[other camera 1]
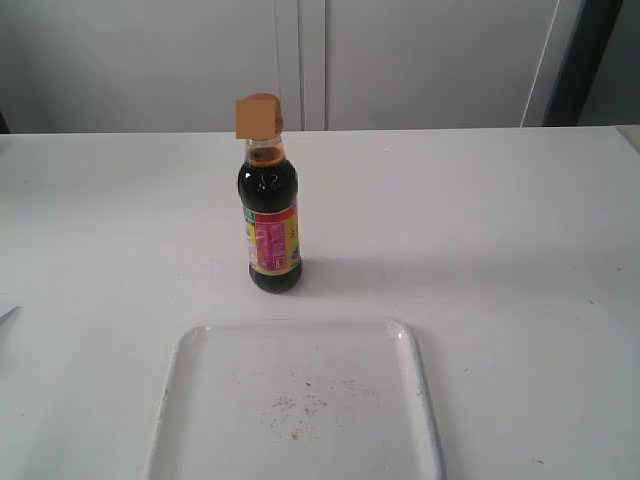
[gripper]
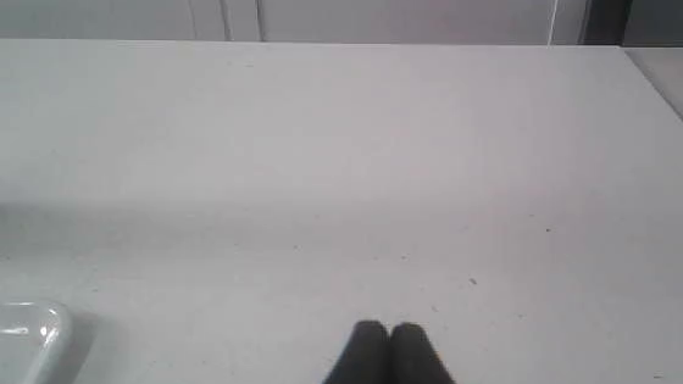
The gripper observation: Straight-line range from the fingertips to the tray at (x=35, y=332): 0.285 m.
